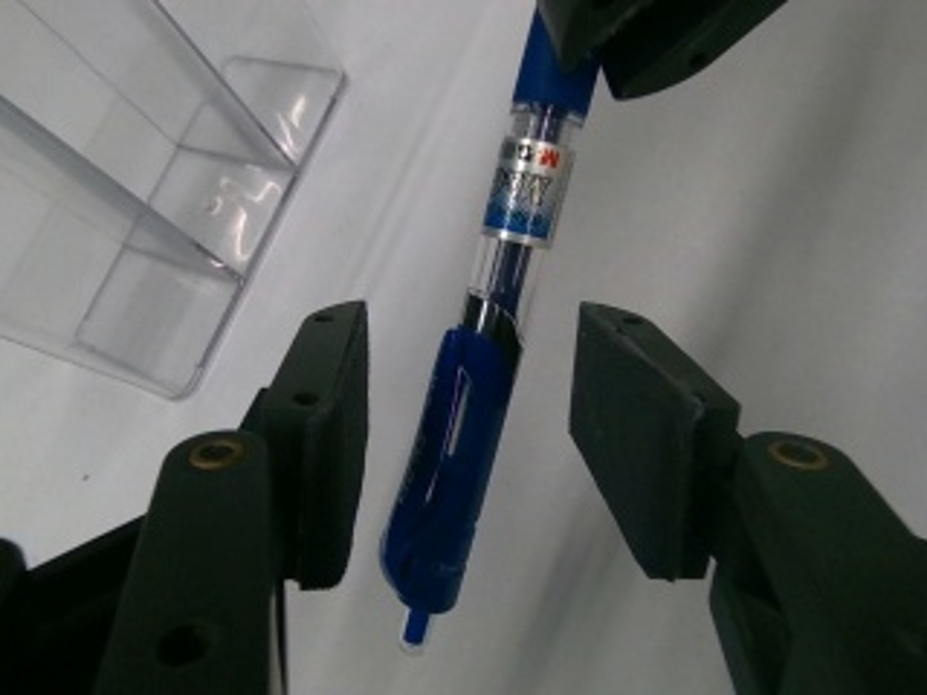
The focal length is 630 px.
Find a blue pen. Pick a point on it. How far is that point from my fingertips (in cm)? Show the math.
Where the fingertips would meet: pixel (485, 389), depth ≈ 11.4 cm
Blue pen: pixel (430, 534), depth ≈ 10.6 cm
Ahead = object depth - fingertip depth = 10.6 - 11.4 = -0.8 cm
Right of the fingertips ≈ -1.0 cm
Down from the fingertips ≈ 2.4 cm
Straight-line distance = √(ahead² + right² + down²) = √((-0.8)² + (-1.0)² + 2.4²) = 2.7 cm
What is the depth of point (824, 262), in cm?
15.4
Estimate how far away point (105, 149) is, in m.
0.14
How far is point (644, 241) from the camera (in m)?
0.17
